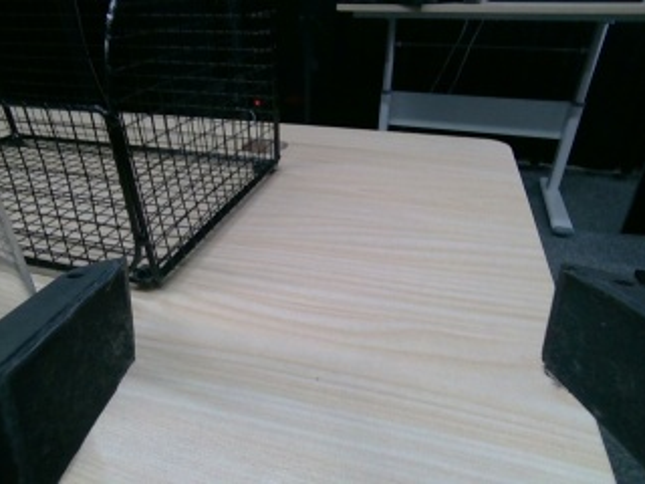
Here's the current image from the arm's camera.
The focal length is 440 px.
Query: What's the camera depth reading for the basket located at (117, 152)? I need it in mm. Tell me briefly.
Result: 202 millimetres from the camera.
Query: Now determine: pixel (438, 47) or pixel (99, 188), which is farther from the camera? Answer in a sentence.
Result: The more distant is pixel (438, 47).
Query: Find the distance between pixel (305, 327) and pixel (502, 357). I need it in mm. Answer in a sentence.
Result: I get 96 millimetres.
